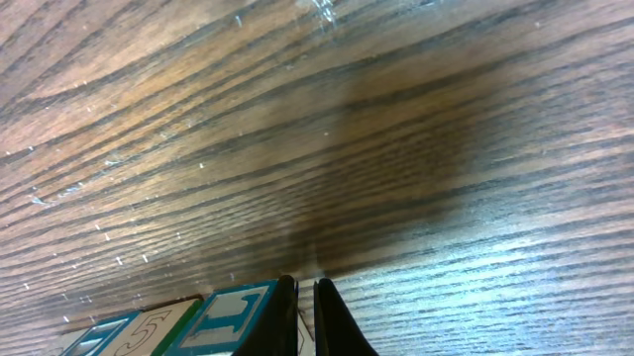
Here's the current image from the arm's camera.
viewer distance to the end cube at (233, 318)	9.7 cm
closer one (the surface at (606, 189), the surface at (369, 267))	The surface at (606, 189)
lens-to-surface at (198, 45) distance	8.8 cm
viewer distance to the surface at (332, 144)	8.9 cm
point-to-point distance the end cube at (233, 318)–the surface at (332, 144)	6.0 cm
Distance (the surface at (530, 122), the surface at (369, 267))	5.9 cm
estimated depth of the surface at (410, 44)	7.6 cm
distance camera to the surface at (227, 334)	9.1 cm
